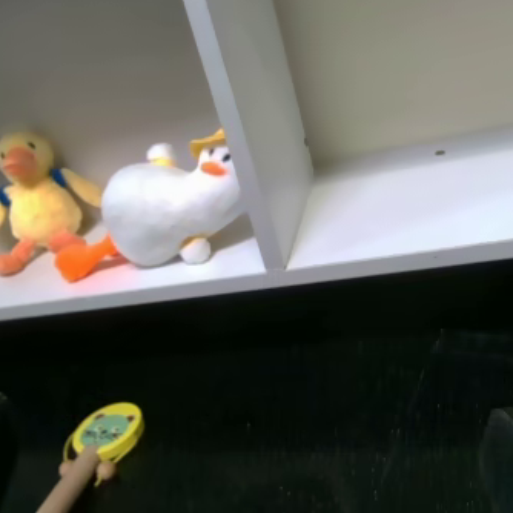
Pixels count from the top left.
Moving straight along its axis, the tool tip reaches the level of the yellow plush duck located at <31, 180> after 35.9 centimeters.
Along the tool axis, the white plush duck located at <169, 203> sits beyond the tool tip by 25.1 centimeters.
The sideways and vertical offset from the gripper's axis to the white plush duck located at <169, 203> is 6.5 centimeters left and 6.2 centimeters down.
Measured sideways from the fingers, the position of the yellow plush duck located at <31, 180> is 21.2 centimeters left.
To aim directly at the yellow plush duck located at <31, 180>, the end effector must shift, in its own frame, down.
